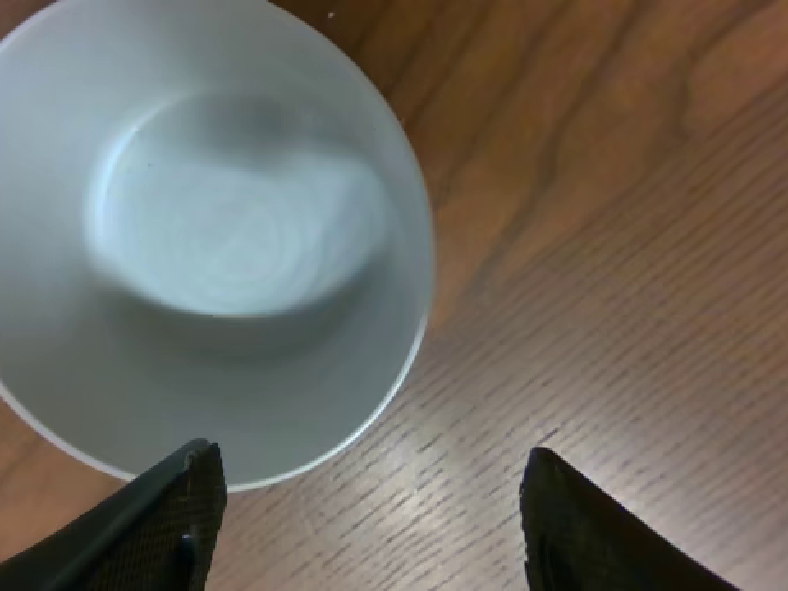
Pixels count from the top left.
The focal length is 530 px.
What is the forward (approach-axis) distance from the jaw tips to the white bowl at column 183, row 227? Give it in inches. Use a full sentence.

For the fingertips to be even with the white bowl at column 183, row 227, the arm must advance 3.5 in.

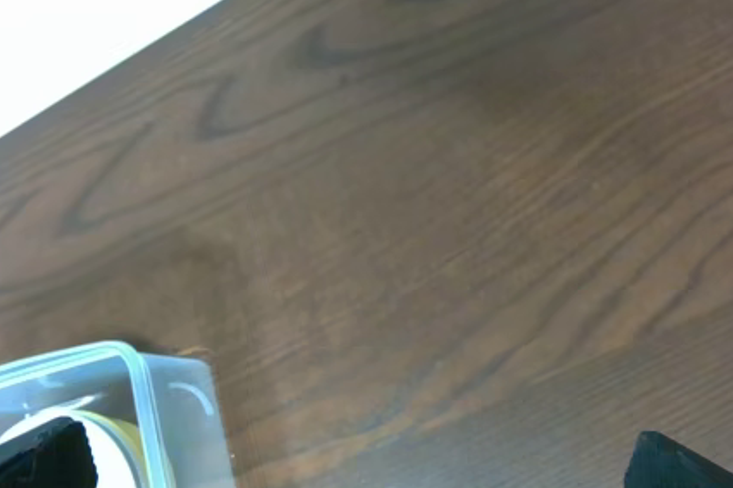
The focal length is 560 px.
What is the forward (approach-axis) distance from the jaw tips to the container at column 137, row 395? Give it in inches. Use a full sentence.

For the fingertips to be even with the container at column 137, row 395, the arm must advance 6.3 in.

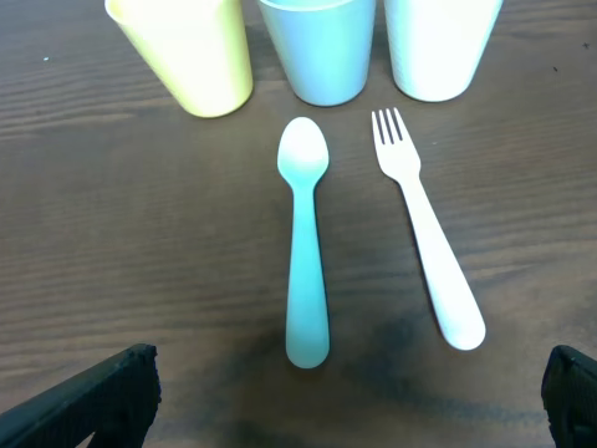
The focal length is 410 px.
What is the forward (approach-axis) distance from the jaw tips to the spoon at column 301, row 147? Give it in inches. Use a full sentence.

For the fingertips to be even with the spoon at column 301, row 147, the arm must advance 7.5 in.

